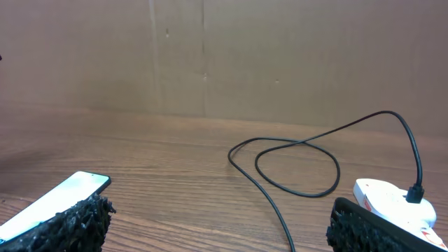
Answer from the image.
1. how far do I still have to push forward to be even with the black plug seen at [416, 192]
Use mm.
138
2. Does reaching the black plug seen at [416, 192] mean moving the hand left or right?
right
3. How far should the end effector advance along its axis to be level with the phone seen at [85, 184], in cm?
22.8
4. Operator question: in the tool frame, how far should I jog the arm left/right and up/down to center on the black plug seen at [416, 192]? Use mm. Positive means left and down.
-228, 111
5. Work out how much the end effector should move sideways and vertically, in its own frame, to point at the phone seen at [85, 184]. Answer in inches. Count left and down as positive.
9.1, 6.9
